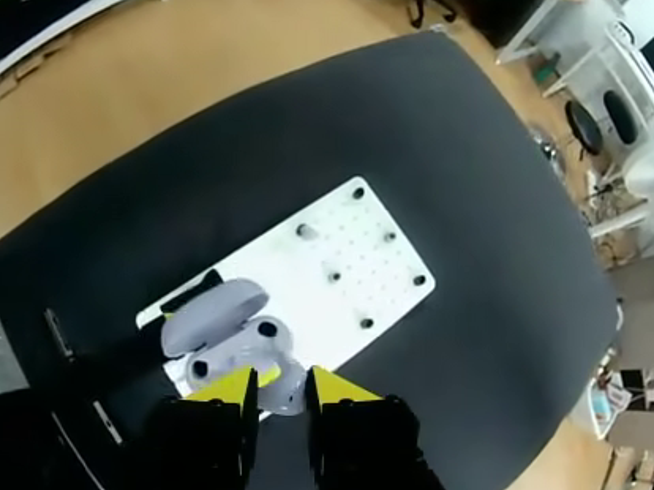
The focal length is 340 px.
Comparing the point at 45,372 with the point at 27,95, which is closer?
the point at 45,372

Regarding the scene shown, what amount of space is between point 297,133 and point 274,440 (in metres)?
0.353

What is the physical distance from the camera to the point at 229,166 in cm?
36.5

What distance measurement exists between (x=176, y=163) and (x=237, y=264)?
143 millimetres

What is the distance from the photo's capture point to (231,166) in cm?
36.6

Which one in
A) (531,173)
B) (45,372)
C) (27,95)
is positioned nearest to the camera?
(45,372)

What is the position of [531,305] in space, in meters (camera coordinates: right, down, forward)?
(0.300, 0.086, 0.417)

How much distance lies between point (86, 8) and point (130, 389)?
6.076 feet

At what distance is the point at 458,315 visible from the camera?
0.385 m

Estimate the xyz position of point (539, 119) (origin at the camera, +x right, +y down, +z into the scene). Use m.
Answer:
(1.333, -0.770, 1.662)

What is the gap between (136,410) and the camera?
0.278 meters

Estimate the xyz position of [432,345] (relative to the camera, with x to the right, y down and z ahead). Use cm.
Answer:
(12.5, 11.6, 36.8)

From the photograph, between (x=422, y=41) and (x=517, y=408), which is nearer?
(x=517, y=408)

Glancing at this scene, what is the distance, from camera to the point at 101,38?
117.4cm

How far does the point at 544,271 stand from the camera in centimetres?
43.8

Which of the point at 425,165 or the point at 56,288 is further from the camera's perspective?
the point at 425,165

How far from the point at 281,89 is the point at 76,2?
1.670 m

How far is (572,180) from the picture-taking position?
5.325 ft

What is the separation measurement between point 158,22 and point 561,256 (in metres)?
1.858

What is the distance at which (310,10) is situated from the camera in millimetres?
1466

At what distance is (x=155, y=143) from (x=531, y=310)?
1.812 ft

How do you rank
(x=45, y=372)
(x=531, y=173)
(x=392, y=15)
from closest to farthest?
(x=45, y=372)
(x=531, y=173)
(x=392, y=15)

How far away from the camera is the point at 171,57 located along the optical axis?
122.6 centimetres
